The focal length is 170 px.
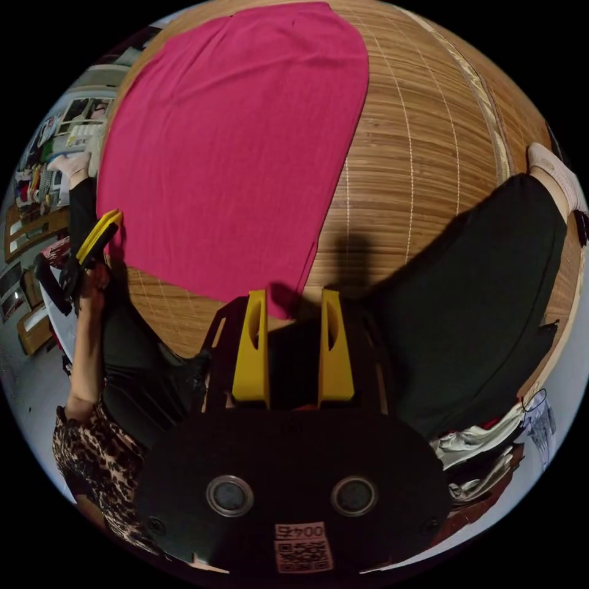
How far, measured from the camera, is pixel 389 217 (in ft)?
0.597

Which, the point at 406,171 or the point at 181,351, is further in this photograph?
the point at 181,351

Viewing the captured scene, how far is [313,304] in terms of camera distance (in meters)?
0.259

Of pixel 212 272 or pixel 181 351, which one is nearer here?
pixel 212 272

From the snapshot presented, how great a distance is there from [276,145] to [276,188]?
6.0 centimetres

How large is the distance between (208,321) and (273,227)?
0.233m

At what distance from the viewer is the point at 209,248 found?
24.8 cm

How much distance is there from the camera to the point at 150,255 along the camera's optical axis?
27.7cm

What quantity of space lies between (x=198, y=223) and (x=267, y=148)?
0.152 m

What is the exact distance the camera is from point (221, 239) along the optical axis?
238 mm

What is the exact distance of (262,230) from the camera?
0.729ft

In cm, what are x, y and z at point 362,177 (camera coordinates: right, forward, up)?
(8.5, 16.7, 14.8)

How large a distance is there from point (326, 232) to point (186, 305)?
1.003 feet

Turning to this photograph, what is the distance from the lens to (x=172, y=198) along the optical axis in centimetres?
21.8

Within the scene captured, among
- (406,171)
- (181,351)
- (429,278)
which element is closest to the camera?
(406,171)

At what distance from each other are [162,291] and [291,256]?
1.004ft

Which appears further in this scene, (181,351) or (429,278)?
(181,351)

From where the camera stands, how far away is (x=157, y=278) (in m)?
0.302

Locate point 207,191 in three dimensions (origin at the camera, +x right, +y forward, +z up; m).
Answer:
(-0.128, 0.207, 0.161)

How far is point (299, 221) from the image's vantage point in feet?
0.683

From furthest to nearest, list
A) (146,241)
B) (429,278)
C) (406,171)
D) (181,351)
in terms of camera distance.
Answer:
1. (181,351)
2. (146,241)
3. (429,278)
4. (406,171)

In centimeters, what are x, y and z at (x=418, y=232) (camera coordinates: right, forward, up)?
(16.6, 18.0, 8.8)

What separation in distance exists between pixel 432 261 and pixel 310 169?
0.662 feet
